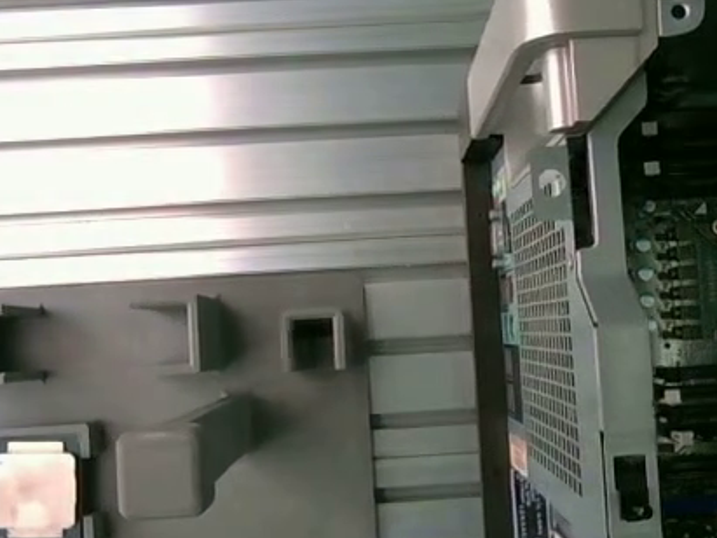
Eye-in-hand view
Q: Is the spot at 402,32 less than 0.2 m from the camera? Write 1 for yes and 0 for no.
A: 0
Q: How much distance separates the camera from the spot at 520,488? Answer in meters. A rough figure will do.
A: Looks like 0.35 m.
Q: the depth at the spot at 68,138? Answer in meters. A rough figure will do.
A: It's about 0.39 m away.
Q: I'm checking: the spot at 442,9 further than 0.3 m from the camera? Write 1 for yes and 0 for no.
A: 1
